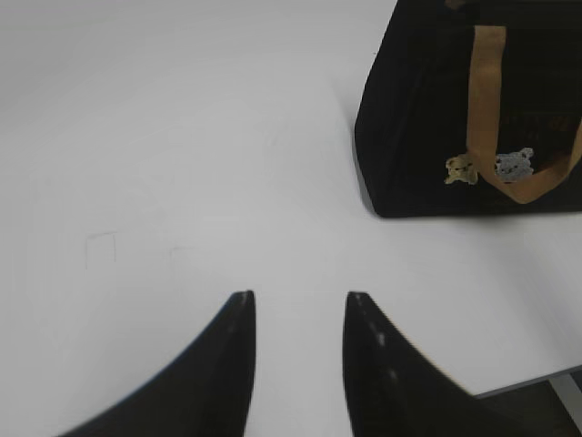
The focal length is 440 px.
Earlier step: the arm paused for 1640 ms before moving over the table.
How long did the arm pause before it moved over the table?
It paused for 1640 ms.
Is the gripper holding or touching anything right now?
No, the gripper's fingers look empty and don't appear to be touching anything.
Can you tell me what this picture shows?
Two dark gripper fingers point over a mostly bare white surface, with a black bag-like object with a tan strap and small bear-face decorations at the top right.
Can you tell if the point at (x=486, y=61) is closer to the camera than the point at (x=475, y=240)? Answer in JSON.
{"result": true}
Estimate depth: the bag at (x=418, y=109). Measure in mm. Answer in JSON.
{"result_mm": 343}
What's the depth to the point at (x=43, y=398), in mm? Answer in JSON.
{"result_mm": 326}
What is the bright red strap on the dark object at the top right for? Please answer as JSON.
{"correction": "The strap on the dark object is tan, not bright red.", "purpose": "It looks like a handle, though the photo doesn't show it in use."}
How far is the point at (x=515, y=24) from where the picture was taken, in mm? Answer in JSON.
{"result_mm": 297}
